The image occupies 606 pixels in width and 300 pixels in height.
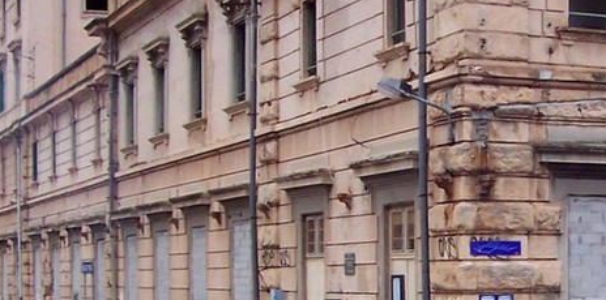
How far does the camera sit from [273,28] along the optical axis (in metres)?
24.9

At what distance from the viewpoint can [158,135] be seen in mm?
31948

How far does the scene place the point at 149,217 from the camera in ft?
107

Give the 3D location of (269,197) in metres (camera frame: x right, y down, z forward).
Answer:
(-0.57, 0.82, 24.72)

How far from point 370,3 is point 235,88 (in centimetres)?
654

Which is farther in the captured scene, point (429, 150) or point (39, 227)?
point (39, 227)

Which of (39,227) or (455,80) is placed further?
(39,227)

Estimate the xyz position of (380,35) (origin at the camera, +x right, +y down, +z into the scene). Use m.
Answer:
(1.13, -1.66, 20.79)

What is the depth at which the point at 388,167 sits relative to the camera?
19882mm

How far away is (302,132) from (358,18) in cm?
278

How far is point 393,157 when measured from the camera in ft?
64.6

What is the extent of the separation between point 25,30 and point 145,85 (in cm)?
1768

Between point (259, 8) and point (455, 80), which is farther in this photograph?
point (259, 8)

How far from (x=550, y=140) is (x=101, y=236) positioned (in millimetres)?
21254

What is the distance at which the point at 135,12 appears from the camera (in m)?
33.7

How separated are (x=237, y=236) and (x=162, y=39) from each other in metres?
6.54

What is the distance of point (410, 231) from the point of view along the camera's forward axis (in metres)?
19.9

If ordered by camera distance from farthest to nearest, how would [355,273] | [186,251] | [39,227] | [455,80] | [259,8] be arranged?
1. [39,227]
2. [186,251]
3. [259,8]
4. [355,273]
5. [455,80]

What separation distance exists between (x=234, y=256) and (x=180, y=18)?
613 cm

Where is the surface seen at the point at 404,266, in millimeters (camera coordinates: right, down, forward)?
(1423, 1649, 20111)

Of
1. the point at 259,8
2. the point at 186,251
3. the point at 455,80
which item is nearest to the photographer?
the point at 455,80

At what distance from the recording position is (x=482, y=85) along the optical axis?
1806 centimetres

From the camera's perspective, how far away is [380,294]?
20731mm
